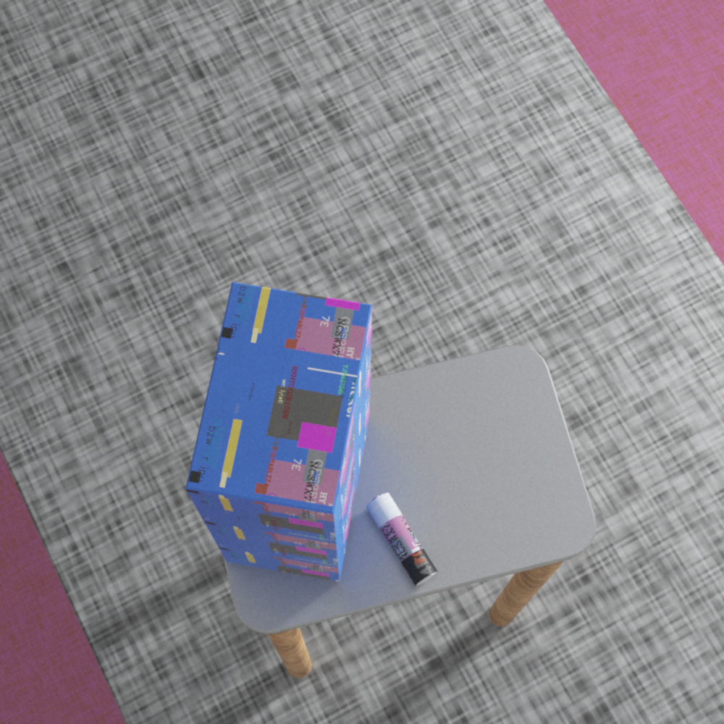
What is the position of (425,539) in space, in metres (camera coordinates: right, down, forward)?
(0.034, 0.096, 0.682)

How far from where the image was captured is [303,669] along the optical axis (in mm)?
914

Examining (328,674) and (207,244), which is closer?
(328,674)

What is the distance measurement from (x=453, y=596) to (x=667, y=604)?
0.543ft

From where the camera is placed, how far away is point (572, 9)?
205.3 cm

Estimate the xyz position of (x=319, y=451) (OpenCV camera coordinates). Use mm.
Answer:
(-17, 37, 520)

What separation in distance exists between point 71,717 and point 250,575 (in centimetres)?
112.8

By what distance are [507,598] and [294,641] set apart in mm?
180

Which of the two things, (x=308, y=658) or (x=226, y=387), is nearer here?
(x=226, y=387)

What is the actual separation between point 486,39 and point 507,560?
614mm

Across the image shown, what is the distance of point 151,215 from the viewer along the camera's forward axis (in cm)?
108.6

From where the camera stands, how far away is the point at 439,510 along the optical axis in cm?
68.7

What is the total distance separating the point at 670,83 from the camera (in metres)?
2.009

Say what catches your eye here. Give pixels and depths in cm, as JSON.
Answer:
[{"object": "battery", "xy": [401, 539], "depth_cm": 66.7}]

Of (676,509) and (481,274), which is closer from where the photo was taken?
(676,509)

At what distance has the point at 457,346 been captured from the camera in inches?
41.27

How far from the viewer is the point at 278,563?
652 millimetres

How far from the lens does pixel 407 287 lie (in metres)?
1.065
